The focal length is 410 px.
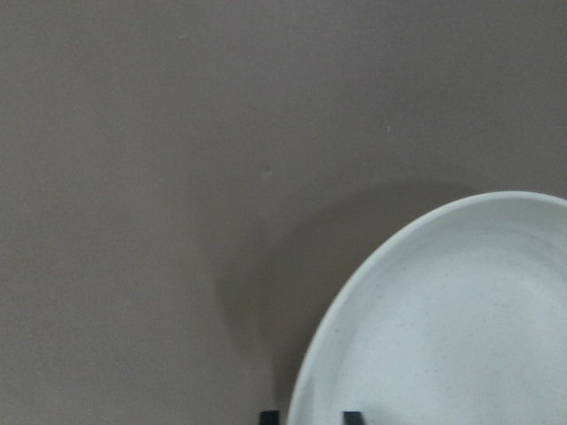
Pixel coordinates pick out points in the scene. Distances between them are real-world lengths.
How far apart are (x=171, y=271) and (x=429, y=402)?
116 millimetres

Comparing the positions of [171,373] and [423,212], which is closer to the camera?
[171,373]

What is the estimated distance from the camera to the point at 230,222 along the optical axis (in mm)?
152

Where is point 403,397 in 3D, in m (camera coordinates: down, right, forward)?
(0.073, 0.048, 0.165)

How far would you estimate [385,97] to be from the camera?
169 millimetres

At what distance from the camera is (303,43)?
6.29 inches

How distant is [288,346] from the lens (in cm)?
15.8

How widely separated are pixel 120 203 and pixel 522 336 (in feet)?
0.573

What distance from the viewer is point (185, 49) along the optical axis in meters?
0.148

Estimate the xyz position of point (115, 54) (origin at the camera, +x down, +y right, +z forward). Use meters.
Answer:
(-0.056, -0.058, 0.142)

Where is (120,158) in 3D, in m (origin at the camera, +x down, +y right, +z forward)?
(-0.020, -0.056, 0.143)

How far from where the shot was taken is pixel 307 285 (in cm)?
16.0

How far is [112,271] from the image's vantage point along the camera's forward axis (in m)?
0.142

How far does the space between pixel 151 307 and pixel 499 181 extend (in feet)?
0.507

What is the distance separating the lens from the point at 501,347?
17.7 centimetres

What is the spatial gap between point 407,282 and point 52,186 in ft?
0.442

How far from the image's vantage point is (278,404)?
156 mm

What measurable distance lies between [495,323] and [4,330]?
18.7cm

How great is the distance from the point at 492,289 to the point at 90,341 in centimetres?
15.9

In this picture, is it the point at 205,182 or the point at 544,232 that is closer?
the point at 205,182
